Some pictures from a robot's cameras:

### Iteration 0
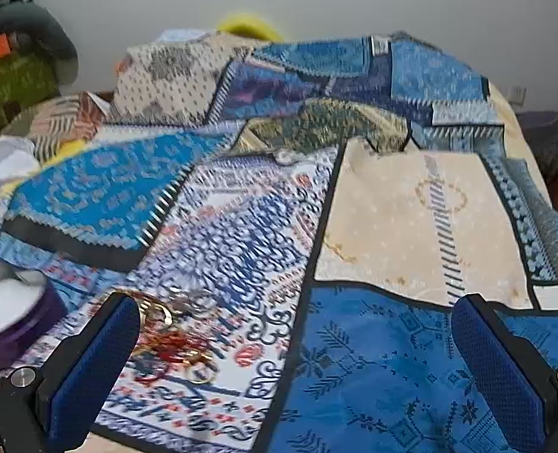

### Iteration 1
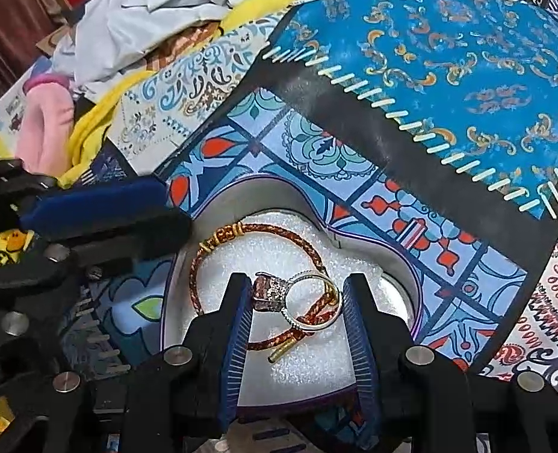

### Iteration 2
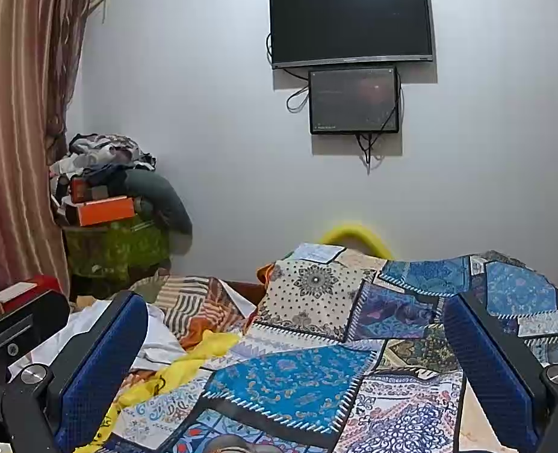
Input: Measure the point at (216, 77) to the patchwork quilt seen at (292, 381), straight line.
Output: approximately 1.611 m
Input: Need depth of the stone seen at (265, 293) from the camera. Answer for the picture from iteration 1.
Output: approximately 0.144 m
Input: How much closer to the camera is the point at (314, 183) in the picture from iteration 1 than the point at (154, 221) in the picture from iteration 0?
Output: 0.161 m
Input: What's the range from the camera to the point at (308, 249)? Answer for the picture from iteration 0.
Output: approximately 0.270 m
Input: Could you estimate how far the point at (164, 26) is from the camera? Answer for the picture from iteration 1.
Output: approximately 0.532 m
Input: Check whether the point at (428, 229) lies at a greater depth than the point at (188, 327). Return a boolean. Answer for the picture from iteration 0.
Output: true
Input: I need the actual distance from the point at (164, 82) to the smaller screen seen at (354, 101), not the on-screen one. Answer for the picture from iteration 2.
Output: approximately 1.065 m
